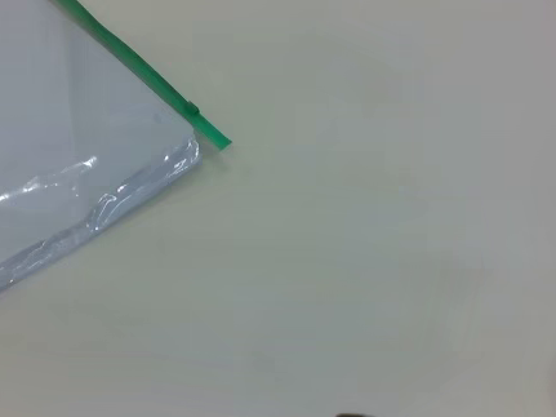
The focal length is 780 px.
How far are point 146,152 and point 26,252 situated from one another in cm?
10.3

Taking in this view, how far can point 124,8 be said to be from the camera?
1.929 feet

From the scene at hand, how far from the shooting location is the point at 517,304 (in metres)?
0.49

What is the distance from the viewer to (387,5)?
625 mm

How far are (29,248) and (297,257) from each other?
165mm

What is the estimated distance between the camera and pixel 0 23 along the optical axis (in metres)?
0.55

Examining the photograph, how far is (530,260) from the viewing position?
0.51 metres

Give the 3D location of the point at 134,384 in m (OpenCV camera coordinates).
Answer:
(-0.080, 0.099, 0.433)

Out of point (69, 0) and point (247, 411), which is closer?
point (247, 411)

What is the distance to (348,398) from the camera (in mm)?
444

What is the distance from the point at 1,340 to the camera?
0.44 m

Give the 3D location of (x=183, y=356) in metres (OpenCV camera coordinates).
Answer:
(-0.054, 0.085, 0.445)

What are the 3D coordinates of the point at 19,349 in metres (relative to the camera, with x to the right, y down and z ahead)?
(-0.147, 0.080, 0.436)

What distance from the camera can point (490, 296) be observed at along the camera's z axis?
0.49 meters

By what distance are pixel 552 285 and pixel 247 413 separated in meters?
0.21

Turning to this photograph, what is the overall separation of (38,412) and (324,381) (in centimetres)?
16.1

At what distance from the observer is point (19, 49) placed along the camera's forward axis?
53.9cm

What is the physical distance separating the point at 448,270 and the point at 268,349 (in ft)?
0.42

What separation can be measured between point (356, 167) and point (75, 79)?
0.655ft
